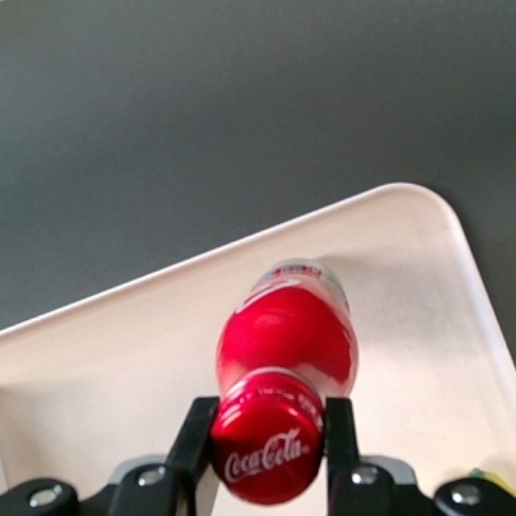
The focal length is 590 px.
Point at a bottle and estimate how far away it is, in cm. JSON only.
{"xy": [283, 352], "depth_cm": 17.5}
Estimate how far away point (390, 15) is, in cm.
33.8
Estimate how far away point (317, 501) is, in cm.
33.7
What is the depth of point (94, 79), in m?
0.357
